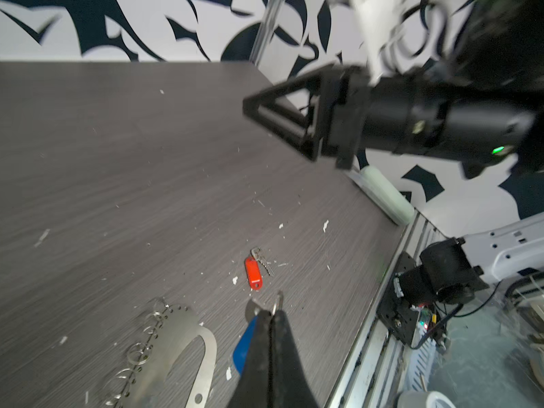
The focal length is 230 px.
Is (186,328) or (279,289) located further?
(279,289)

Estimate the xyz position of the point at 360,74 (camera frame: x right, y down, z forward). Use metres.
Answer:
(0.057, -0.079, 0.146)

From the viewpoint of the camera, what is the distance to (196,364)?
272mm

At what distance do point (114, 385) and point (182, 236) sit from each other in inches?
6.63

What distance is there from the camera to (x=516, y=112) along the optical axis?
14.6cm

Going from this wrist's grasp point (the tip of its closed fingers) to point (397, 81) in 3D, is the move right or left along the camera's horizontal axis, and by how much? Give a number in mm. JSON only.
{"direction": "right", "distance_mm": 92}

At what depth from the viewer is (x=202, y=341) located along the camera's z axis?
0.287 m

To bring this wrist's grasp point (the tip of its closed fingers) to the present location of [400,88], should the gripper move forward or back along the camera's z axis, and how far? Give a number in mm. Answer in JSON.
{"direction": "forward", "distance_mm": 65}

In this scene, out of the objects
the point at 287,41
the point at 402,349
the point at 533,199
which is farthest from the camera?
the point at 287,41

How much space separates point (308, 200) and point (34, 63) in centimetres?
57.7

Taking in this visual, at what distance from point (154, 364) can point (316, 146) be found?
27.6 centimetres

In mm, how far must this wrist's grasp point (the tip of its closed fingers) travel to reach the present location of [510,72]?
184

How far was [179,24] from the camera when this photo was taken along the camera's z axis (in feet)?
1.855

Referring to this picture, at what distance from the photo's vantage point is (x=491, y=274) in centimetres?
34.2

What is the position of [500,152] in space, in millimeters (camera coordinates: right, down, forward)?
(161, -34, 161)

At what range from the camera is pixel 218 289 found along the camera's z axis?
1.077 ft

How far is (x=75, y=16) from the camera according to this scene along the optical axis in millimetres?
423

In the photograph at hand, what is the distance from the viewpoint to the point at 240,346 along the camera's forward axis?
0.290 metres

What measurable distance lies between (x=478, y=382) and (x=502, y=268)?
24.1cm

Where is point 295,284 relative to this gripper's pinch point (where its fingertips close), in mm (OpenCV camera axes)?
(42, 77, 290)

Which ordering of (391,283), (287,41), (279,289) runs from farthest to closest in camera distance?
(287,41), (391,283), (279,289)

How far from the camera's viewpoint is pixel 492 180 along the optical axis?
0.567 m

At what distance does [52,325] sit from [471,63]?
413 mm

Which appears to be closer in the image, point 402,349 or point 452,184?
point 402,349

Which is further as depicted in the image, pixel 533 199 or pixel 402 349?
pixel 533 199

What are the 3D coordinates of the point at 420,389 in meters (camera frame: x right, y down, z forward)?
(0.233, 0.273, 0.373)

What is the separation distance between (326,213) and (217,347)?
33.2cm
